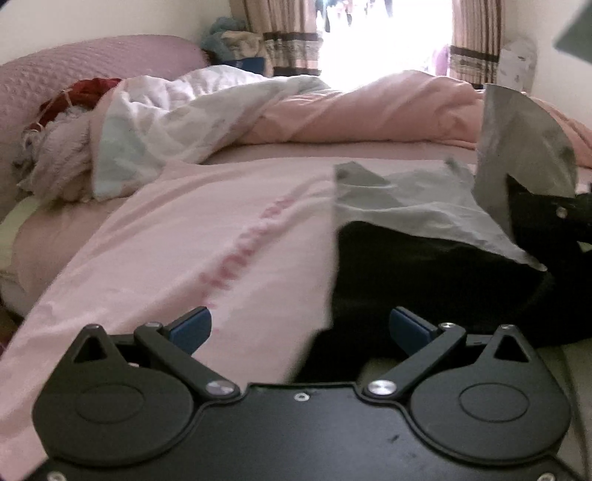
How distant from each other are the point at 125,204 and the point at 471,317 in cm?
54.0

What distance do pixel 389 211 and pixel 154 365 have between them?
0.876 feet

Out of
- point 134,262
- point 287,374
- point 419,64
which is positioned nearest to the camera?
point 287,374

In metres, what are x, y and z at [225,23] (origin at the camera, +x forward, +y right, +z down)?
(1.650, -0.622, -1.799)

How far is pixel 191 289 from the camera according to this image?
24.2 cm

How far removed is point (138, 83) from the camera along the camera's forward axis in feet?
1.791

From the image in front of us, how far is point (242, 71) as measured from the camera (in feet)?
4.323

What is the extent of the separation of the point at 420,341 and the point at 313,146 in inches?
23.75

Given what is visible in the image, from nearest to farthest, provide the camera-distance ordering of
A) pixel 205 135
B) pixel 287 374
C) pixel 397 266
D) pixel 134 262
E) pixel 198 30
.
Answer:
pixel 287 374 → pixel 397 266 → pixel 134 262 → pixel 205 135 → pixel 198 30

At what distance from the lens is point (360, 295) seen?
0.213 m

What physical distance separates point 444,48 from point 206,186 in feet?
8.475

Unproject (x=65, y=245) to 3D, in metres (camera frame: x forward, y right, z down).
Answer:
(0.359, -0.425, 0.003)

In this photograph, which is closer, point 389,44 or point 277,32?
point 277,32

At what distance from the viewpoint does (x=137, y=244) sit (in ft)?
1.112

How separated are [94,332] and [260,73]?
2.072 meters

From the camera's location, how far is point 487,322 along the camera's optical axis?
7.07 inches

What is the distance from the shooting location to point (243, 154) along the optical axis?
60.6 cm

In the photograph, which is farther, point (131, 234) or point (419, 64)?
point (419, 64)

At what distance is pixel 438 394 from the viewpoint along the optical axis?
0.053m

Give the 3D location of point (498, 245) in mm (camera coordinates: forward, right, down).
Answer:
(244, 215, 3)

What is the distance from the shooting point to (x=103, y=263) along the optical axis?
31.2 centimetres

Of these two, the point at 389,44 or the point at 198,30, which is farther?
the point at 389,44

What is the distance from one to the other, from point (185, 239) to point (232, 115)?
1.333 feet
